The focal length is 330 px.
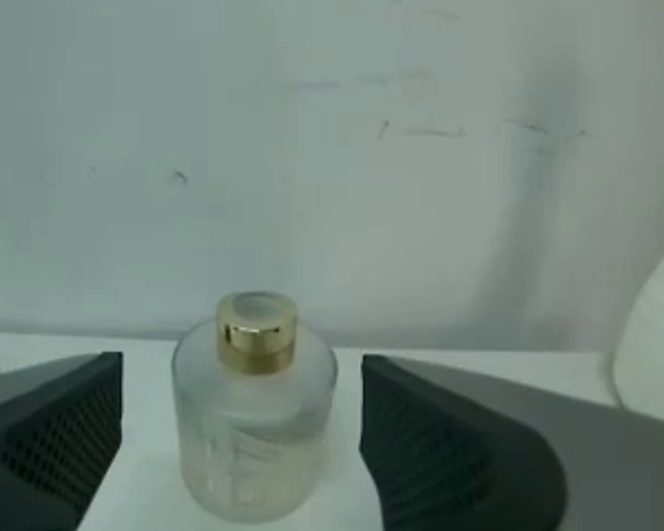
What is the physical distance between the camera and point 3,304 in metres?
0.184

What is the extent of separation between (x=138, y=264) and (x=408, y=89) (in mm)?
255

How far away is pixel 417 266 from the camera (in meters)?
0.329

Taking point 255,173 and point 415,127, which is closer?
point 255,173

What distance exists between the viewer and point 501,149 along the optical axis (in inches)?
12.75

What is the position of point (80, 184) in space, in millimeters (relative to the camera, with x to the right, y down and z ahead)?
(-168, -49, 179)

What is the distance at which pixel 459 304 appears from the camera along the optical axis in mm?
378

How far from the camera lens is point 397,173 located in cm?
28.0

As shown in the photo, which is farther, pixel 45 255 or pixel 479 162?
pixel 479 162

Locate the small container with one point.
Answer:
(253, 414)

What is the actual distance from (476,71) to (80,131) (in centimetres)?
33.6

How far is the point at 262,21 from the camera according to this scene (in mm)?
186

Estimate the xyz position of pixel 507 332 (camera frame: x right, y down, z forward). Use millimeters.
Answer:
(229, 92, 447)

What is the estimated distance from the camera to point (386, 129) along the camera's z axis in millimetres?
260

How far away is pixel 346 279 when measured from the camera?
0.983ft

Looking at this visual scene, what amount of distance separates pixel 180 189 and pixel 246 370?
14.5 centimetres

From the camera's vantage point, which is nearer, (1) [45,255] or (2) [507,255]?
(1) [45,255]

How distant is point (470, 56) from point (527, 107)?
0.098 m
